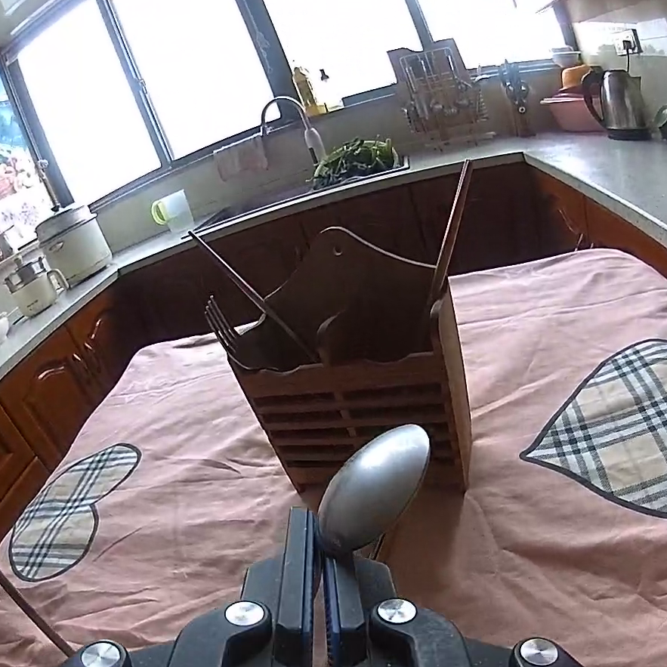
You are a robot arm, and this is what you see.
Comparing the pink cloth and the kettle, the more distant object is the kettle.
A grasp on the metal spoon at (375, 487) requires a jaw opening of about 0.018 m.
In the real world, the longest dimension of the metal spoon at (375, 487) is about 0.036 m.
The wooden utensil holder at (316, 412) and the kettle at (622, 109) are 1.398 m apart.
The estimated depth of the wooden utensil holder from the camera is 0.323 m.
The metal spoon at (375, 487) is at a depth of 0.103 m.
